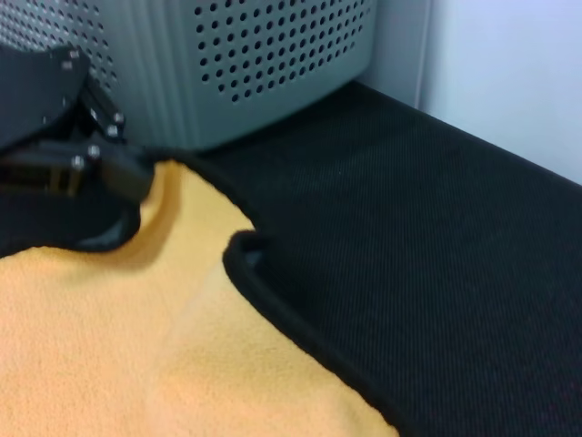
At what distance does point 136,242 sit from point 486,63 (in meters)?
0.286

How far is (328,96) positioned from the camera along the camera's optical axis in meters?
0.451

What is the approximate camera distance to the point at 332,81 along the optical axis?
431mm

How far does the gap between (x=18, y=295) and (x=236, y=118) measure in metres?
0.182

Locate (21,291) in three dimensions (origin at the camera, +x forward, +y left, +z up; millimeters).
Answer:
(257, 128, -33)

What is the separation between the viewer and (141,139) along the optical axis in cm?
36.2

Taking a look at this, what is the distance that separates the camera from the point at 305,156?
379mm

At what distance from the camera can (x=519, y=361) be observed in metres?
0.242

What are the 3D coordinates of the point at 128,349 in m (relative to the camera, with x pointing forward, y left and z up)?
(0.236, 0.072, -0.055)

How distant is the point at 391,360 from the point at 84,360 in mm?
130

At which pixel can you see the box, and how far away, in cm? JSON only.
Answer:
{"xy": [273, 64], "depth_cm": 37.5}

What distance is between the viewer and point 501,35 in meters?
0.391

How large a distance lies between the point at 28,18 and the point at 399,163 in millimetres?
269

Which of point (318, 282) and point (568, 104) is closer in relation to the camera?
point (318, 282)

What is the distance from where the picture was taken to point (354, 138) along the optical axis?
0.397 metres

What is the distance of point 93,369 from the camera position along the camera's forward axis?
229 mm

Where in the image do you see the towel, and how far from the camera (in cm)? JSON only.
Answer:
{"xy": [136, 345], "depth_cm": 23.8}

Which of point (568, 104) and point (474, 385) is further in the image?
point (568, 104)

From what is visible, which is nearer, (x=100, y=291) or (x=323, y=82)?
(x=100, y=291)
